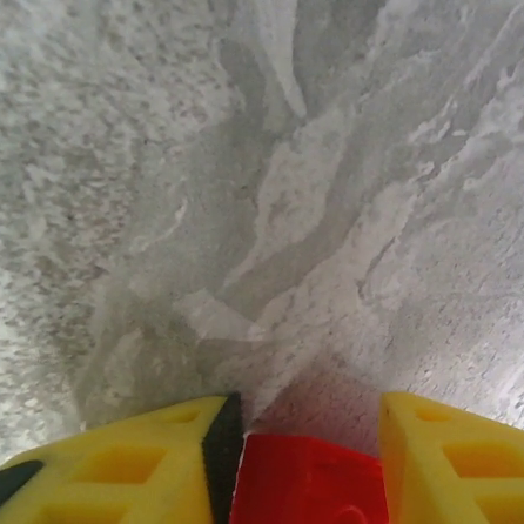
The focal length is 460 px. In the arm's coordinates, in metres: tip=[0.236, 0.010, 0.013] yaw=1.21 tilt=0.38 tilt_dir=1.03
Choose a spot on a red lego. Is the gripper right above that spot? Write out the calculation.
Red lego: pixel (296, 479)
Going straight down, the gripper lands at: (298, 402)
Offset right in the image ≈ -0.004 m
Offset up in the image ≈ -0.011 m
Image right, in the arm's axes = (cos(yaw), sin(yaw)) = (cos(1.21), sin(1.21)) = (0.353, 0.936)
Image up, in the arm's axes = (-sin(yaw), cos(yaw)) = (-0.936, 0.353)
Move = offset right × image right + offset up × image up = -0.004 × (0.353, 0.936) + (-0.011) × (-0.936, 0.353) = (0.009, -0.008) m
Goal = tip + move = (0.236, 0.010) + (0.009, -0.008) = (0.245, 0.002) m
Distance to move = √(0.009² + (-0.008)²) = 0.012 m
Lined up (within 0.02 m)? 0.012 < 0.02, so yes
